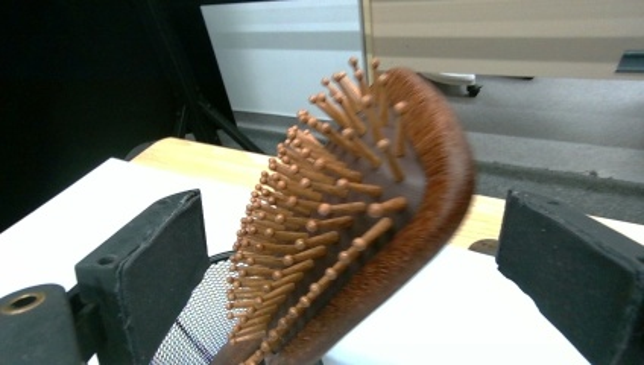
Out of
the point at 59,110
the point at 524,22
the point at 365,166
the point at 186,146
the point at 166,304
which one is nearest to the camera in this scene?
the point at 166,304

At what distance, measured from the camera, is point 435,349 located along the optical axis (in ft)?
0.777

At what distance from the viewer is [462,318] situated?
25.1 centimetres

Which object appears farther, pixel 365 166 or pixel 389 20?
pixel 389 20

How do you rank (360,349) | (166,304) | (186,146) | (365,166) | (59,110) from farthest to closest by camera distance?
(59,110) > (186,146) > (360,349) > (365,166) > (166,304)

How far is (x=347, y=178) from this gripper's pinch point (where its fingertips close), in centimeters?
1.3

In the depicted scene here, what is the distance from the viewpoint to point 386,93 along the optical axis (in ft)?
0.352

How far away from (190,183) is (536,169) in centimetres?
129.2

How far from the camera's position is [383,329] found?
0.254m

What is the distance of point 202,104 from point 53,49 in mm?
521

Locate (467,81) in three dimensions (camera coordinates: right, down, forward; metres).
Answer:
(0.725, -0.500, 1.635)

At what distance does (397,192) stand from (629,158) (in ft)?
5.254

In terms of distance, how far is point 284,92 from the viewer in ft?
5.122

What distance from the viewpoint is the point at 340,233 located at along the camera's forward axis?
102mm

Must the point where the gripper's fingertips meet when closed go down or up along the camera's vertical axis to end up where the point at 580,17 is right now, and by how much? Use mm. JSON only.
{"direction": "up", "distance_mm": 487}

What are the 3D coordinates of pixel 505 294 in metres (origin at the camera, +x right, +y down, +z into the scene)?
(0.145, 0.089, 0.259)

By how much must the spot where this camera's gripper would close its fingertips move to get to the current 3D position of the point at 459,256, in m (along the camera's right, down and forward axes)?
(0.114, 0.059, 0.179)

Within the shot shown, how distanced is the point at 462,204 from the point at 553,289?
28 mm

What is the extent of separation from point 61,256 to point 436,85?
183.2cm

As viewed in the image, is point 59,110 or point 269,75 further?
point 269,75

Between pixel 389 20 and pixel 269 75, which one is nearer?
pixel 389 20

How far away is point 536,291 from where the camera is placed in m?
0.081

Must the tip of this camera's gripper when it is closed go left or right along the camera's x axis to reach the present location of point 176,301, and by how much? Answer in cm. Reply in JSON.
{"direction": "left", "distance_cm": 4.4}

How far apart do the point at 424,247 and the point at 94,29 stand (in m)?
1.490

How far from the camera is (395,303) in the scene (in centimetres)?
26.8

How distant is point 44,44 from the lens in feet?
3.546

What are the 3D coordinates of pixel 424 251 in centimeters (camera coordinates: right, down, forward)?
(2.6, 1.8, 8.3)
